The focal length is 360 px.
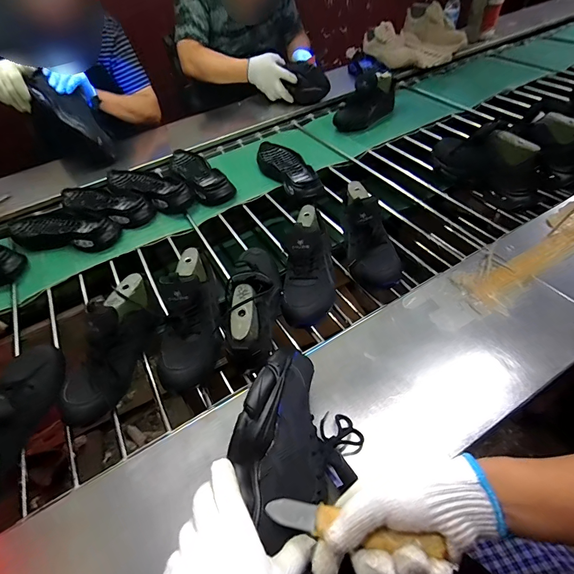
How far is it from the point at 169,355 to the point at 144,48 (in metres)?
2.229

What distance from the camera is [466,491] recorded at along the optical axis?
0.297 meters

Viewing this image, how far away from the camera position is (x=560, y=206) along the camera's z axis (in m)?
0.726

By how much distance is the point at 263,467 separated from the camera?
1.265 ft

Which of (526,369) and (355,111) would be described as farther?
(355,111)

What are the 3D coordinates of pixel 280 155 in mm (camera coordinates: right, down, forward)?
(-19, -371, 1010)

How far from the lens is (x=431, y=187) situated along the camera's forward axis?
0.904 metres

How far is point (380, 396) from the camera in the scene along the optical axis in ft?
1.674

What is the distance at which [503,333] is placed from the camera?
56.2cm

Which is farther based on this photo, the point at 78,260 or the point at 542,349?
the point at 78,260

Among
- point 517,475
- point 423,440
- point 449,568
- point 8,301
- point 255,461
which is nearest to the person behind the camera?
point 449,568

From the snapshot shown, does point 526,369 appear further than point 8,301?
No

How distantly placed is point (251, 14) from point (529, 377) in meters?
1.461

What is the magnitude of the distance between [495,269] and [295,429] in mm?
479

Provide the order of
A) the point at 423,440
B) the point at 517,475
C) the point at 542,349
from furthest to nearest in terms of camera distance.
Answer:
the point at 542,349, the point at 423,440, the point at 517,475

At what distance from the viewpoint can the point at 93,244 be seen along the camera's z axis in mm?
837

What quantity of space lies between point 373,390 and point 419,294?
0.656 feet

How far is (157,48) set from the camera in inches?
81.69

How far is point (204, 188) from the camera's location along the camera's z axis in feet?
3.050

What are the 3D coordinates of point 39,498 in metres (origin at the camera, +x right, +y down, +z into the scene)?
(-0.466, 0.398, 0.673)

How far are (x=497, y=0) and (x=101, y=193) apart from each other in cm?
155.2

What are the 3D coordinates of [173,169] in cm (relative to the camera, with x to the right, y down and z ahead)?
(-32.5, -33.9, 102.6)

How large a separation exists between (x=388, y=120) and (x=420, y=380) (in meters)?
0.951
